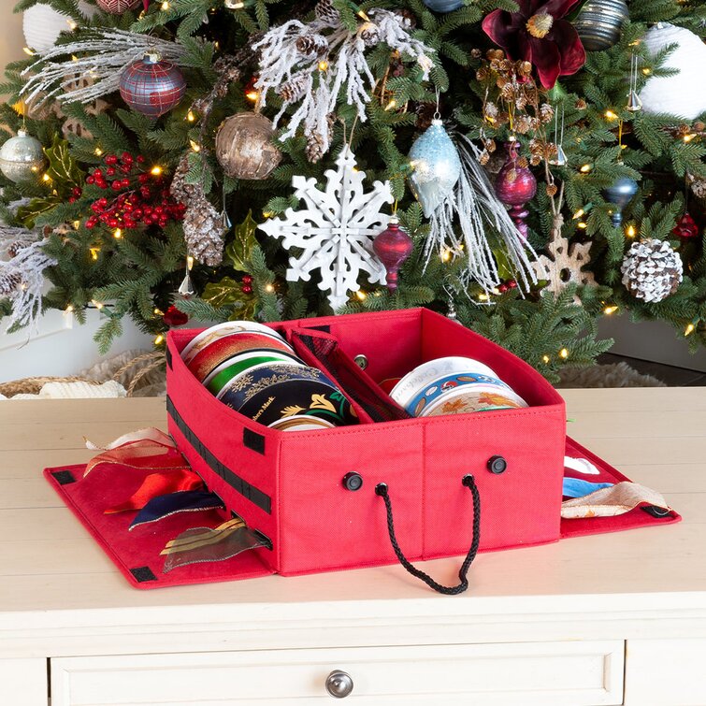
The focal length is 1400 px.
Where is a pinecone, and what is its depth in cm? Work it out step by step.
Pixel: (198, 219)
Edges: (179, 163), (215, 266)
Size in pixels = √((215 - 179)² + (266 - 163)²) = 109 px
Physical size ≈ 15.4 cm
Depth = focal length · physical size / size in pixels = 1400 · 15.4 / 109 = 197.8 cm
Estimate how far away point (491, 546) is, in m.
1.209
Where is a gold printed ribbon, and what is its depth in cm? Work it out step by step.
Pixel: (612, 501)
Edges: (561, 509), (661, 495)
Size in pixels = √((661 - 561)² + (509 - 495)²) = 101 px
Physical size ≈ 9.1 cm
Depth = focal length · physical size / size in pixels = 1400 · 9.1 / 101 = 126.1 cm
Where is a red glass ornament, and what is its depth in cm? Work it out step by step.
Pixel: (515, 187)
Edges: (510, 142), (524, 239)
Size in pixels = √((524 - 510)² + (239 - 142)²) = 98 px
Physical size ≈ 13.6 cm
Depth = focal length · physical size / size in pixels = 1400 · 13.6 / 98 = 194.3 cm
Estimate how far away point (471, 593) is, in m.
1.155
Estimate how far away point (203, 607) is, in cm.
113.4
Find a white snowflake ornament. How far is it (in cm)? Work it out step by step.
Pixel: (334, 229)
Edges: (332, 306), (347, 147)
Size in pixels = √((347 - 332)² + (306 - 147)²) = 160 px
Physical size ≈ 21.6 cm
Depth = focal length · physical size / size in pixels = 1400 · 21.6 / 160 = 189.0 cm
